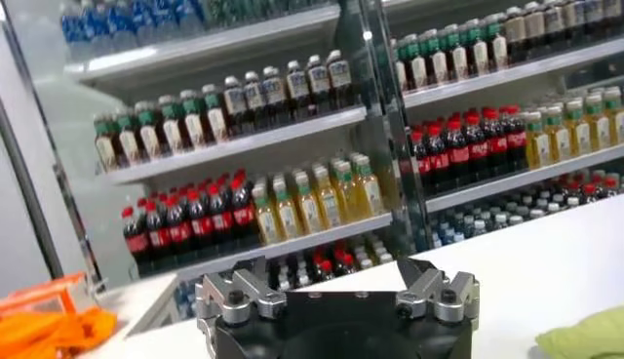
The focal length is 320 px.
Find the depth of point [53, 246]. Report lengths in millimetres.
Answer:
Approximately 1527 millimetres
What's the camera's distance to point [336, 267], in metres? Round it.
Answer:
Approximately 1.09 metres
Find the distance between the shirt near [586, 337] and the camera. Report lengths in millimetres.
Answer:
Approximately 299 millimetres
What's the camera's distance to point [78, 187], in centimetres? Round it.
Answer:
Approximately 95 centimetres
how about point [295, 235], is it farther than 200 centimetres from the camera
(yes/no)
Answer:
No
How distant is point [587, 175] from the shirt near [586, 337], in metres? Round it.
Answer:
Approximately 1.26 metres
